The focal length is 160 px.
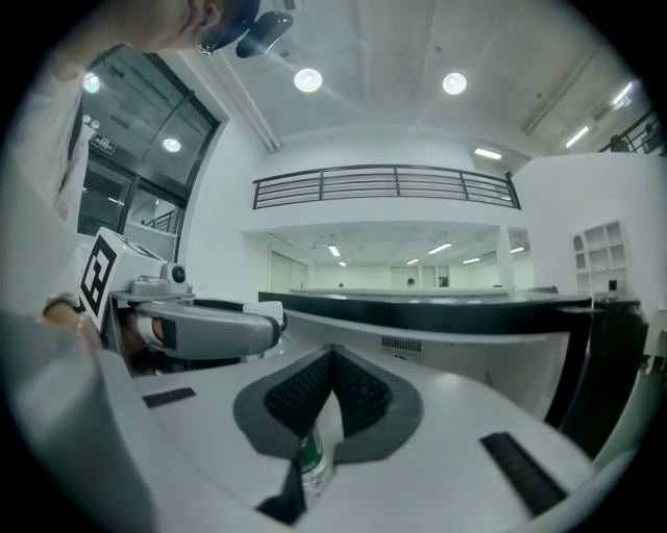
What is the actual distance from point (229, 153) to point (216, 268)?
2592mm

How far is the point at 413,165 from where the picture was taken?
3.233 meters

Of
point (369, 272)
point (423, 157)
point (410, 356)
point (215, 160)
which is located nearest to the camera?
point (410, 356)

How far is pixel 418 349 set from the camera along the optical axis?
0.942 ft

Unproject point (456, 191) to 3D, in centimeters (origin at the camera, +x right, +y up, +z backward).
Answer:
(296.3, 189.7, -305.9)

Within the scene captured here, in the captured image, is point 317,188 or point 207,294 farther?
point 317,188

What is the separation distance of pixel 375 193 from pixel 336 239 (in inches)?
69.90

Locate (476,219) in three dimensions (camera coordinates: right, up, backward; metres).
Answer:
(3.142, 1.101, -2.728)

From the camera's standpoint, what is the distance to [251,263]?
3.803 metres

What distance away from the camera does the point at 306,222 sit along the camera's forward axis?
10.283 ft

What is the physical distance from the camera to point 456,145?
330.0 cm

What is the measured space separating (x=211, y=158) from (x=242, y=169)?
0.975 m

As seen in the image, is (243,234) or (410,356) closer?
(410,356)

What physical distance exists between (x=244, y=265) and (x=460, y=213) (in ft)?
16.699

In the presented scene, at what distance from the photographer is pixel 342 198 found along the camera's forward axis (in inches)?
127.34

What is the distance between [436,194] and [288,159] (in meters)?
3.944

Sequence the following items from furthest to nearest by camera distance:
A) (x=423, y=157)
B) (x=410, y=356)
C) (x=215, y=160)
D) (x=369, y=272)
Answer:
(x=369, y=272) > (x=423, y=157) > (x=215, y=160) > (x=410, y=356)

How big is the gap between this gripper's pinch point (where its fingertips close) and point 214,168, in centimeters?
392.1

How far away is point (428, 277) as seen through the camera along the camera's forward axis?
26.216ft

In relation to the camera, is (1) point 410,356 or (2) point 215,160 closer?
(1) point 410,356

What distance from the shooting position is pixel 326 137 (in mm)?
3718

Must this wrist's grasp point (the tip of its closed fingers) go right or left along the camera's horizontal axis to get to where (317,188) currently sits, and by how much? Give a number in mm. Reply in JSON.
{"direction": "left", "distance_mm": 426}

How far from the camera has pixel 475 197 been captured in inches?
118.16

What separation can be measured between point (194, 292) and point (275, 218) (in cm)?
217.0

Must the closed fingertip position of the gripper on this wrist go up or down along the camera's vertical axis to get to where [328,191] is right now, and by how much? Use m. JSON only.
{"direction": "up", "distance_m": 1.842}

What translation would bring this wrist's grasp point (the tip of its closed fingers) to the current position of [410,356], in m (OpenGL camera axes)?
(0.169, -0.139, -0.192)

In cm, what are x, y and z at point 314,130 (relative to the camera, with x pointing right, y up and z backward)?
(-60.8, 390.5, -359.3)
